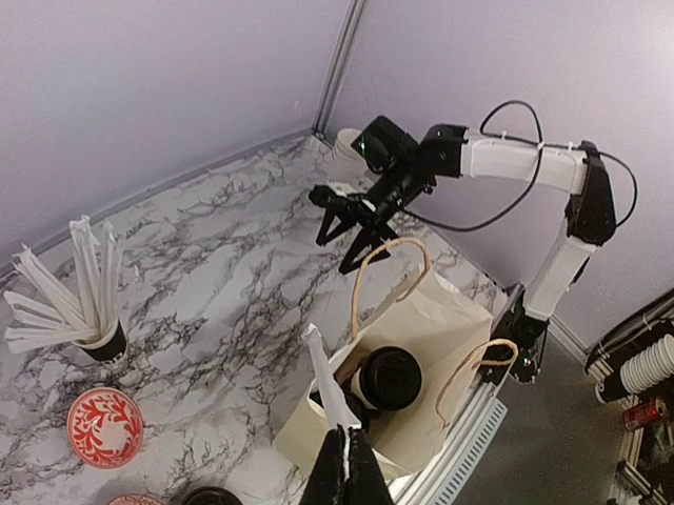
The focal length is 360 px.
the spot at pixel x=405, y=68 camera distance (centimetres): 77.8
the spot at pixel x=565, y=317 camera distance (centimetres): 78.8
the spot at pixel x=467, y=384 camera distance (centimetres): 31.6
